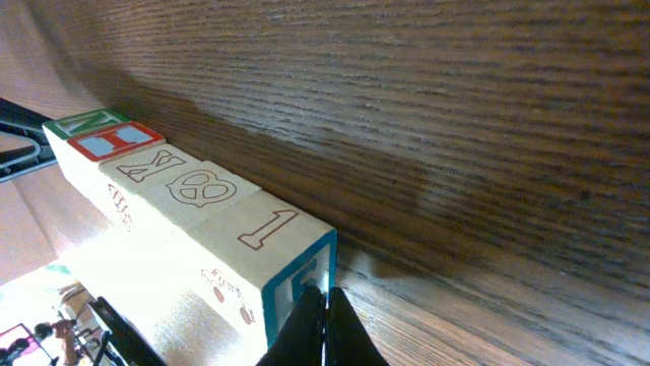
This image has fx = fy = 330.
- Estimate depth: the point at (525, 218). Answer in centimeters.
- 6.1 centimeters, roughly.
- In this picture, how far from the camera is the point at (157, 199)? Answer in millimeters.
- It's about 105 millimeters away.
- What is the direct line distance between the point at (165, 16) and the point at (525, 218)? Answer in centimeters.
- Just about 11.8 centimeters.
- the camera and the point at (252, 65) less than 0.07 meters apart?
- no
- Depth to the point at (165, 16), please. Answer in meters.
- Somewhere near 0.107 meters.
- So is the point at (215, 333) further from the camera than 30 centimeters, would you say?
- no
